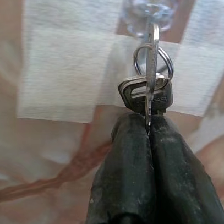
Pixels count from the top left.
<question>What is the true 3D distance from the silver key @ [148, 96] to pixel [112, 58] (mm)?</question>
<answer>23 mm.</answer>
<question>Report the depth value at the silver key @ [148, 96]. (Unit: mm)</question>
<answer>100 mm.</answer>
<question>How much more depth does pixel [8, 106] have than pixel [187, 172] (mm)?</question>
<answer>39 mm.</answer>
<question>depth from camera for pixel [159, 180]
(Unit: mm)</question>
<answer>60 mm.</answer>
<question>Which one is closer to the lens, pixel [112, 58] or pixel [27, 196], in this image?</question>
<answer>Pixel [112, 58].</answer>
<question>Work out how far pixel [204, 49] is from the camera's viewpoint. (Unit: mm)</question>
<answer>107 mm.</answer>
